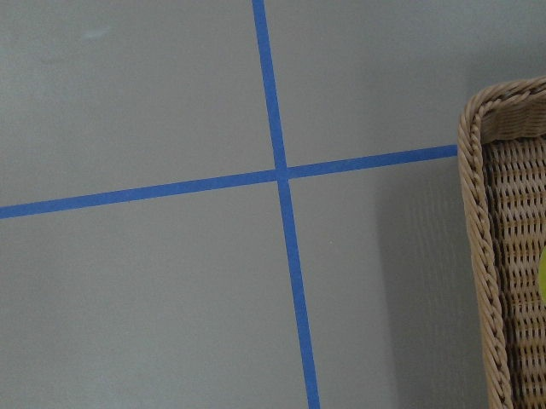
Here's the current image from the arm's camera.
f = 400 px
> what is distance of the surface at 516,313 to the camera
32.7 cm
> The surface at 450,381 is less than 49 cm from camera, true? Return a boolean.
True
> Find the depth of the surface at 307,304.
34.7 cm
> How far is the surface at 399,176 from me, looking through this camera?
34.6 cm
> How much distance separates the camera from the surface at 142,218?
35.1 cm
